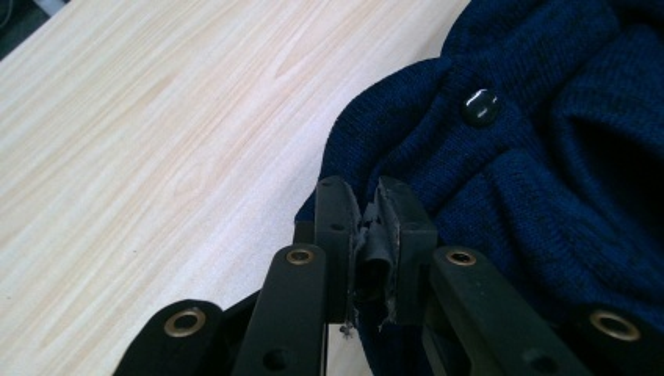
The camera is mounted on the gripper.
Is the point at (149, 253) less than 0.11 m out from the lens? Answer yes or no.
Answer:
no
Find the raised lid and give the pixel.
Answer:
This photo doesn't show any raised lid.
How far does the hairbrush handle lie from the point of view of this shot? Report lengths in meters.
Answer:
The camera can't see the hairbrush handle from here.
camera to the point at (108, 229) distance pls
Report lengths in meters.
Answer:
0.179 m
